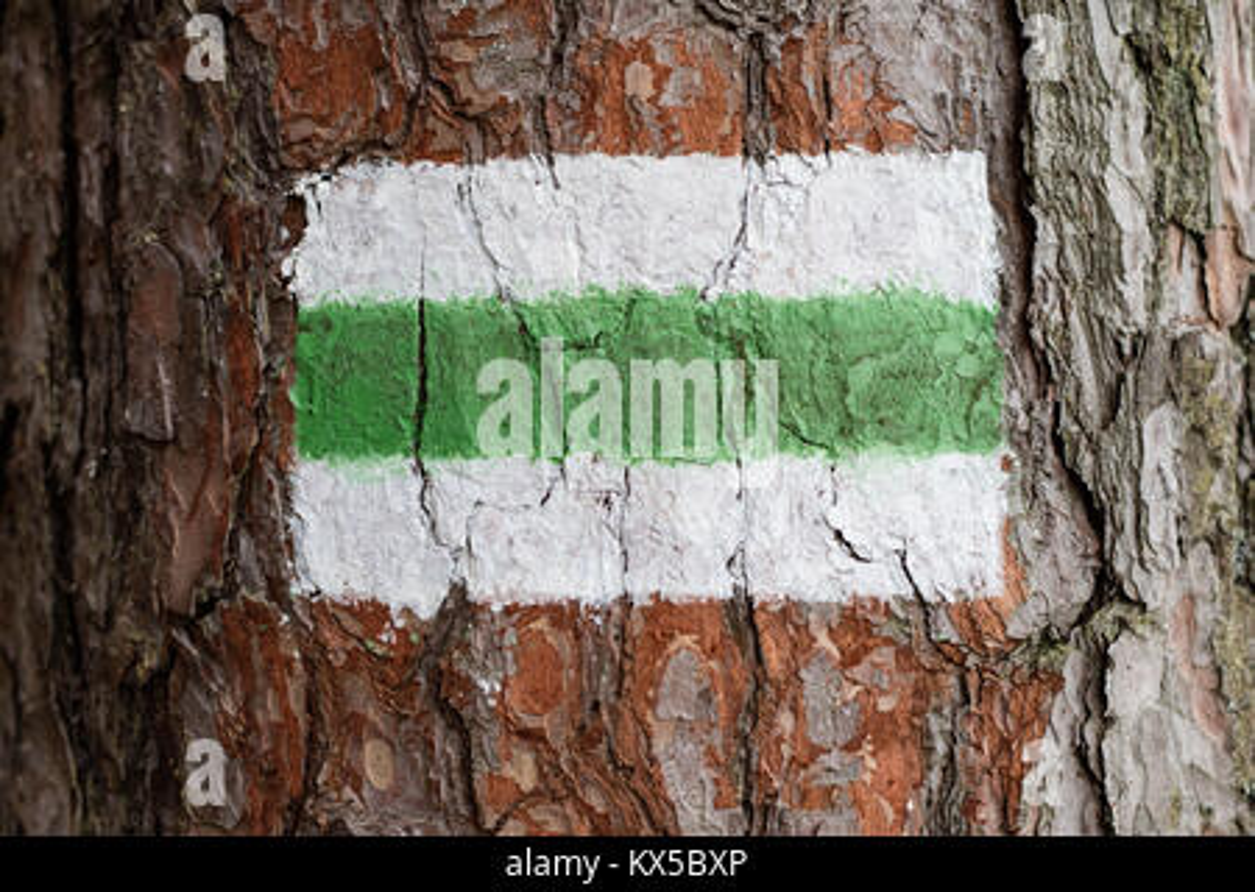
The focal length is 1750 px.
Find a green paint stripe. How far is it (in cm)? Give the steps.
Location: (810, 338)
Endpoints: (302, 366), (999, 366)
Apparent size = 999 - 302 = 697 px
Actual size: about 14.9 cm
Distance from the camera = focal length * actual size / apparent size = 1750 * 14.9 / 697 = 37.4 cm
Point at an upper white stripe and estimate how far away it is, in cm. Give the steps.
Location: (648, 227)
Endpoints: (308, 232), (994, 221)
Apparent size = sqrt((994 - 308)^2 + (232 - 221)^2) = 686 px
Actual size: about 14.6 cm
Distance from the camera = focal length * actual size / apparent size = 1750 * 14.6 / 686 = 37.2 cm
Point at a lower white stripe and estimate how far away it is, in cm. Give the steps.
Location: (651, 528)
Endpoints: (294, 528), (997, 528)
Apparent size = 997 - 294 = 703 px
Actual size: about 15.0 cm
Distance from the camera = focal length * actual size / apparent size = 1750 * 15.0 / 703 = 37.3 cm
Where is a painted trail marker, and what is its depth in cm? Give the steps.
Location: (631, 310)
Endpoints: (297, 388), (999, 377)
Apparent size = sqrt((999 - 297)^2 + (388 - 377)^2) = 702 px
Actual size: about 15.0 cm
Distance from the camera = focal length * actual size / apparent size = 1750 * 15.0 / 702 = 37.4 cm
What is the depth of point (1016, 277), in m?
0.377
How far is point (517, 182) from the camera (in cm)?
37.3
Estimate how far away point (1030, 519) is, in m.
0.377
